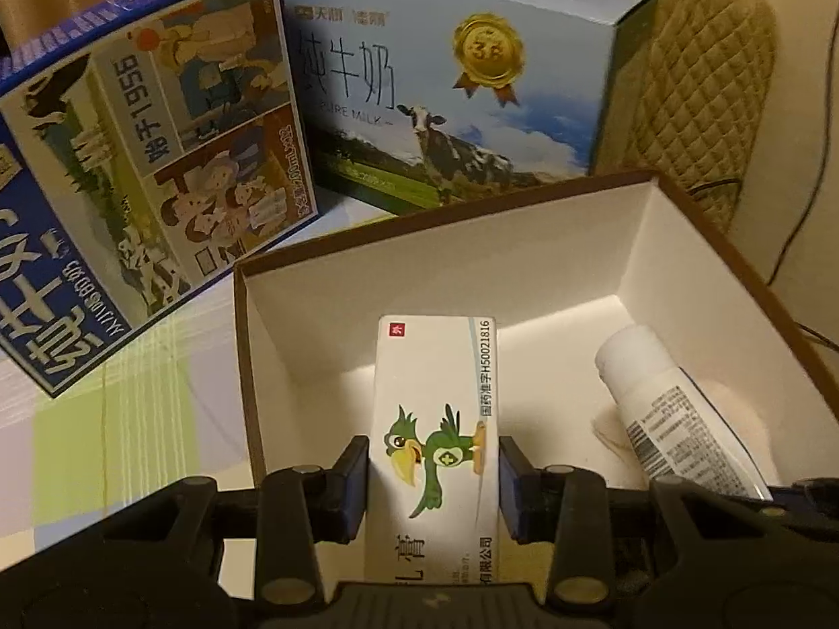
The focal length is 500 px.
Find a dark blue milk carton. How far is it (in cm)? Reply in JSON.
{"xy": [99, 169], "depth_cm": 24.5}
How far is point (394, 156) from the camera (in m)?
0.365
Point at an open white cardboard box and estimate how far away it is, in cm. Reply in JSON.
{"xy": [583, 249], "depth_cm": 30.4}
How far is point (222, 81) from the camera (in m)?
0.272
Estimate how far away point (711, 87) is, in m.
0.503
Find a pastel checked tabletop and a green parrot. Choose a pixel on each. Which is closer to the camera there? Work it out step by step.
Pastel checked tabletop: at (45, 437), depth ~ 28.8 cm
Green parrot: at (450, 443), depth ~ 14.2 cm
Comparison: 14.2 < 28.8
Closer: green parrot
